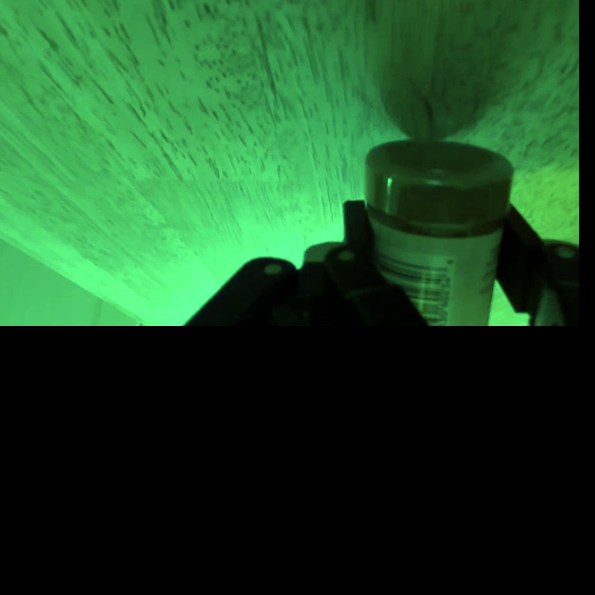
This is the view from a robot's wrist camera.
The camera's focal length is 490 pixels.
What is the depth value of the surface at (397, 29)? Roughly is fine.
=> 124 mm
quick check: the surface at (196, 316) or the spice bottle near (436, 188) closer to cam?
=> the surface at (196, 316)
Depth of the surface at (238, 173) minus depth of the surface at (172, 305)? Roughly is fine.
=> -189 mm
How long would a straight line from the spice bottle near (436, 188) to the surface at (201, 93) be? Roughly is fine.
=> 78 mm
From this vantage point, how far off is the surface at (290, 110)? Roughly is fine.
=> 159 mm
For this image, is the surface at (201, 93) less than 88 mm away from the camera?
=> nope
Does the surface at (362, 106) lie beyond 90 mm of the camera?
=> yep
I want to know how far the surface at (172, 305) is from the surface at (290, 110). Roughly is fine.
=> 276 mm
